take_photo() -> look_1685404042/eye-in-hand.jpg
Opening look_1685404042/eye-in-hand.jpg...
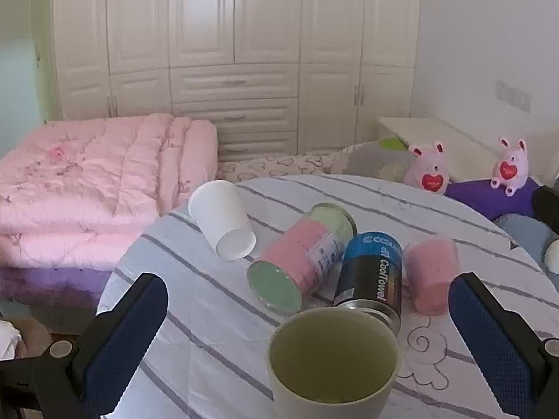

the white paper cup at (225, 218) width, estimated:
0.061 m.
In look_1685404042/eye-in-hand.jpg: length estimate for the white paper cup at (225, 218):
0.103 m.
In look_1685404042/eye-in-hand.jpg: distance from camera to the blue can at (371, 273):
0.298 m.
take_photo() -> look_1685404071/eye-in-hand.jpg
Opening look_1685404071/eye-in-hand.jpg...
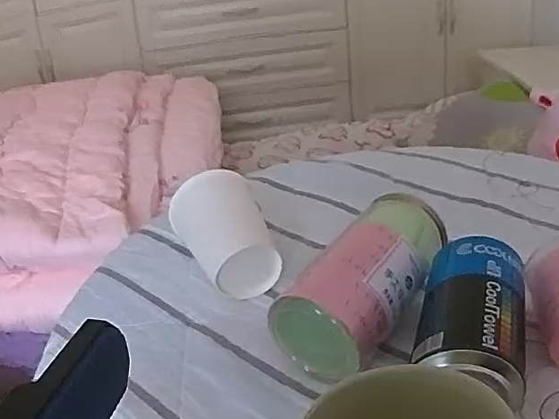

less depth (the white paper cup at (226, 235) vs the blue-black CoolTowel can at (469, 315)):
The blue-black CoolTowel can.
